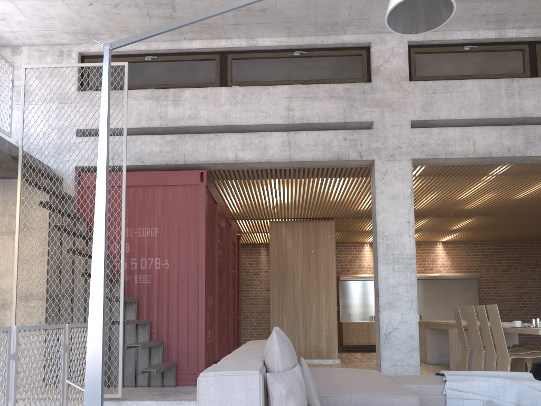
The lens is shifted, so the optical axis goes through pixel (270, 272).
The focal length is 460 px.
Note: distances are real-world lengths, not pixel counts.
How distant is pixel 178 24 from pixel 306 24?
13.9 ft

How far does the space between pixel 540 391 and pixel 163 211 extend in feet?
16.8

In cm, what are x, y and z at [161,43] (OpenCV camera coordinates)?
(-160, -339, 685)

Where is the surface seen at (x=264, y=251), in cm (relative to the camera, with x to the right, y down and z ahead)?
(-17, -65, 1446)

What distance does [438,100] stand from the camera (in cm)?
659

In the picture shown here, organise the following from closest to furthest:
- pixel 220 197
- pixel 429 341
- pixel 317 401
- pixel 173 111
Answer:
pixel 317 401
pixel 173 111
pixel 220 197
pixel 429 341

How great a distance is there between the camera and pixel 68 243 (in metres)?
6.63

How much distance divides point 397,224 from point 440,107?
1.80 metres

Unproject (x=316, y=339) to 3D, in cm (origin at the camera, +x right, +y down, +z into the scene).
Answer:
(102, 146, 1022)

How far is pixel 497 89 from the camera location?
657 cm

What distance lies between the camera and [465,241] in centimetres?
1410

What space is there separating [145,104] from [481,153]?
4867 mm

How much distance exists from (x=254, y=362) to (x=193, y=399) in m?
2.95

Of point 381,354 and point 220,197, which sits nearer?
point 381,354

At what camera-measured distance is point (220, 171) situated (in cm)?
704

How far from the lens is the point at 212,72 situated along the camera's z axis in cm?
688

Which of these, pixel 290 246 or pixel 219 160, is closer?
pixel 219 160

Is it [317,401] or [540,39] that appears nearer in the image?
[317,401]

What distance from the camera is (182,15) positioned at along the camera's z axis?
6274mm

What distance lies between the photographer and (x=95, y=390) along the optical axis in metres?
2.61

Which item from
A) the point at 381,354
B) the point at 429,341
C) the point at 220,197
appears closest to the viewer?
the point at 381,354

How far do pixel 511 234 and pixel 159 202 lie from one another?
10.4 meters

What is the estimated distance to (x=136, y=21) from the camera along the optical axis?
640 cm
